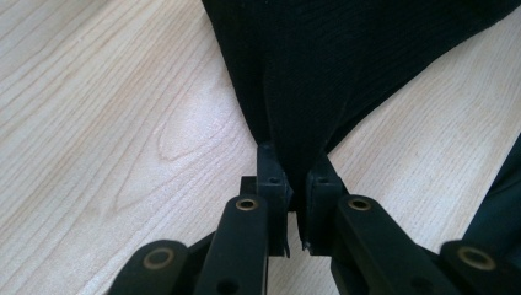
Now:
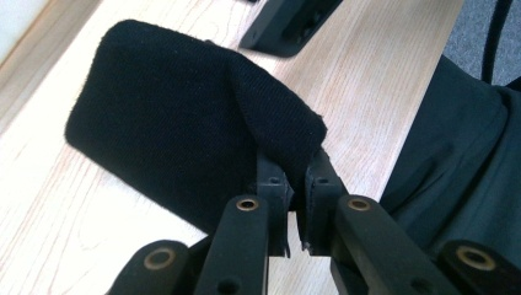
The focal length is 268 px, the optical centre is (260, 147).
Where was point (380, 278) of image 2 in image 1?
on the gripper
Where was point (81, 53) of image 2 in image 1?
out of view
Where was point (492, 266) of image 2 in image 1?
on the gripper
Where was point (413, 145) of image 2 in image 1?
hidden
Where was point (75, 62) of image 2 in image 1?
out of view
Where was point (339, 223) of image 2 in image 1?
on the gripper
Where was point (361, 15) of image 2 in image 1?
out of view
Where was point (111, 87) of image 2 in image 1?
out of view
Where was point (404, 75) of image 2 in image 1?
out of view
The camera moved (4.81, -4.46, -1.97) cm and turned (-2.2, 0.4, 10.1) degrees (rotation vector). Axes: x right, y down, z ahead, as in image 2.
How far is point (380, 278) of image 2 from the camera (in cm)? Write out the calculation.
Same point in image 1: it moves with the camera, so can't triangulate
Estimated depth: about 4.9 cm
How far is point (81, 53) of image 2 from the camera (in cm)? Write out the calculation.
Same point in image 1: out of view, so can't triangulate
Estimated depth: about 15.3 cm
